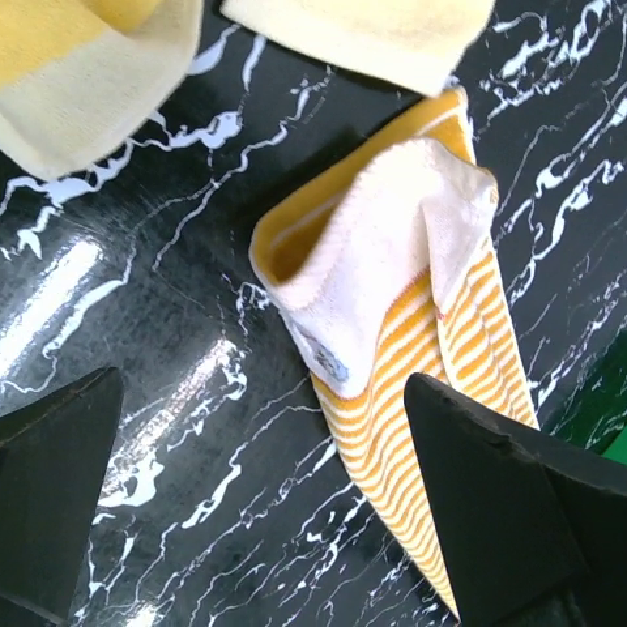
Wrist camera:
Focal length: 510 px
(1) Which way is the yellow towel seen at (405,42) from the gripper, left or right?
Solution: right
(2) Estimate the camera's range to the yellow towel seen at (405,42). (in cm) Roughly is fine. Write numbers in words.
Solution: twenty-three centimetres
